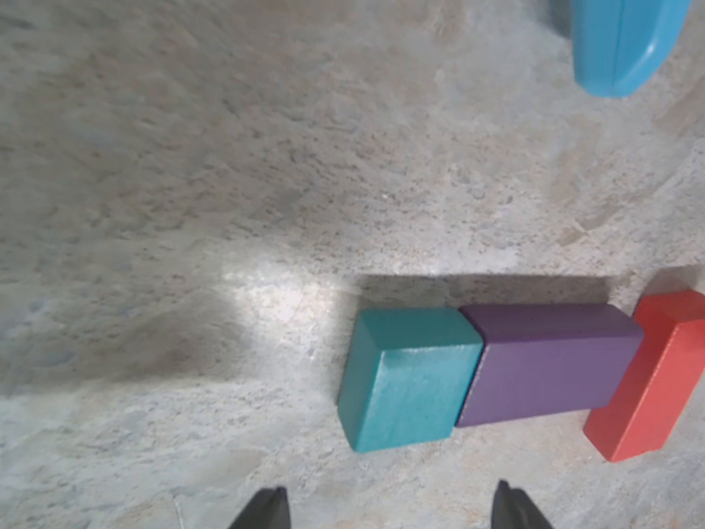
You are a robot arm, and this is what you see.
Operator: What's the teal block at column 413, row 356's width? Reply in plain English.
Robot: For the teal block at column 413, row 356, the width is 3.0 cm.
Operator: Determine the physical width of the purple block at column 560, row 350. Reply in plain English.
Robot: Edge to edge, the purple block at column 560, row 350 spans 3.1 cm.
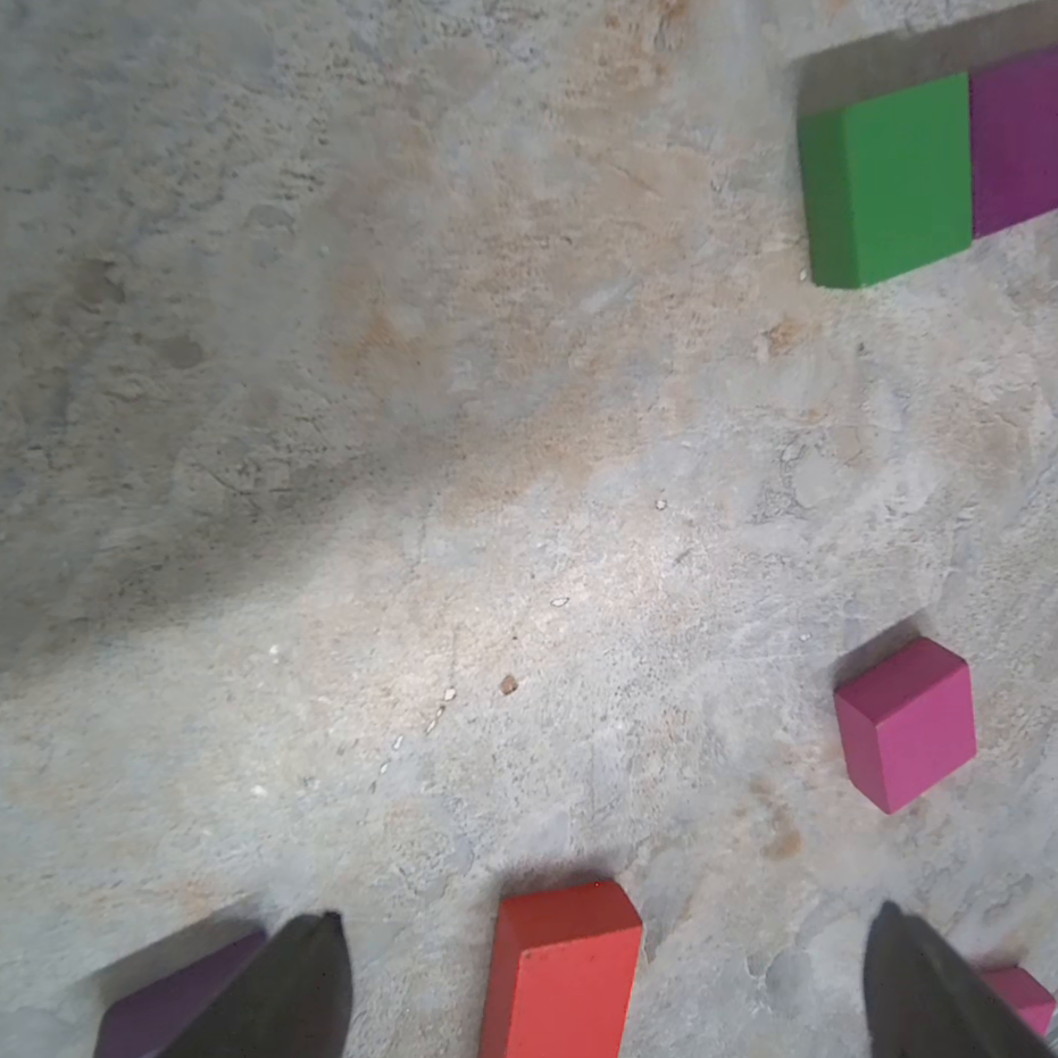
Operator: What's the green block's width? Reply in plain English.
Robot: For the green block, the width is 3.2 cm.
